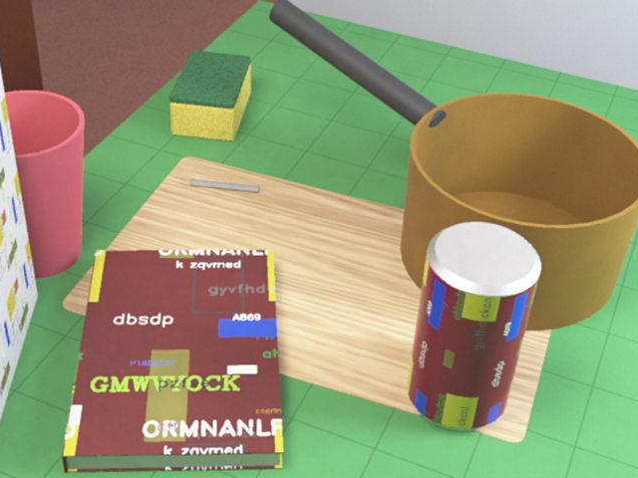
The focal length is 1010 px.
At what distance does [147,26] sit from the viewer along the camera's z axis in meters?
2.55

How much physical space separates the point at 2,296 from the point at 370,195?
0.33 m

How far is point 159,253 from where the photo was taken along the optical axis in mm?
738

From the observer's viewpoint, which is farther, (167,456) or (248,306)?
(248,306)

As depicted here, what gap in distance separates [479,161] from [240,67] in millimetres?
239

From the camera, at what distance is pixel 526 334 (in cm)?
71.5

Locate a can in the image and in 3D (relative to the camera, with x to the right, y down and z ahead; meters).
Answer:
(471, 324), at (0.087, 0.049, 0.581)

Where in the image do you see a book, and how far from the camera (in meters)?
(177, 364), 0.652 meters

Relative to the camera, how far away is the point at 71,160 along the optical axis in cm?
68.3

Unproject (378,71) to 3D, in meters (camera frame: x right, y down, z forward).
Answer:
(0.046, -0.130, 0.784)

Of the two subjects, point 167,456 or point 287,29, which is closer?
point 167,456

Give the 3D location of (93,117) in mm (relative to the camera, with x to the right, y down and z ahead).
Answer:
(-494, -267, 2209)

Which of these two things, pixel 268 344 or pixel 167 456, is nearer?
pixel 167 456

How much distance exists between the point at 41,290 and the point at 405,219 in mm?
270

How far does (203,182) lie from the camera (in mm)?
828

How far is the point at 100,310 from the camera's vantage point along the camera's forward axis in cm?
68.8

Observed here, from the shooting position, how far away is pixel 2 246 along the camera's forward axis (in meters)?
0.62

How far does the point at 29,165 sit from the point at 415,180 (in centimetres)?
26.2

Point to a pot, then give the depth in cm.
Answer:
(508, 176), 83.1 cm

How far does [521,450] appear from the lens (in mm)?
633
